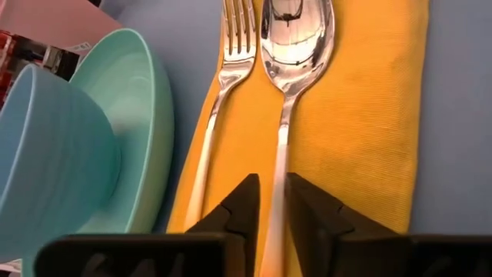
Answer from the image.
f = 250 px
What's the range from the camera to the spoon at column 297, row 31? 0.122 m
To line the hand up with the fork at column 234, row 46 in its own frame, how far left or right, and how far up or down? Left: 0.019 m, then up: 0.055 m
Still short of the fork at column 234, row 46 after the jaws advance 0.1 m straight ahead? No
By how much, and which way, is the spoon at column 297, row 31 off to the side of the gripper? Right: 0.014 m
